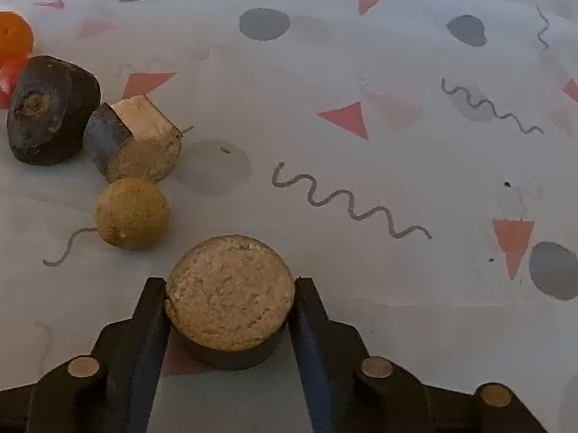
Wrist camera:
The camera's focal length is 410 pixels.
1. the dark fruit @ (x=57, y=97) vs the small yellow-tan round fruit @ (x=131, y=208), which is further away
The dark fruit.
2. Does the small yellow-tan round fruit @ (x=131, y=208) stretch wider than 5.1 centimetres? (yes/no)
No.
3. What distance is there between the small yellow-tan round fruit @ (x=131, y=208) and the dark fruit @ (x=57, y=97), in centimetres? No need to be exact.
7 centimetres.
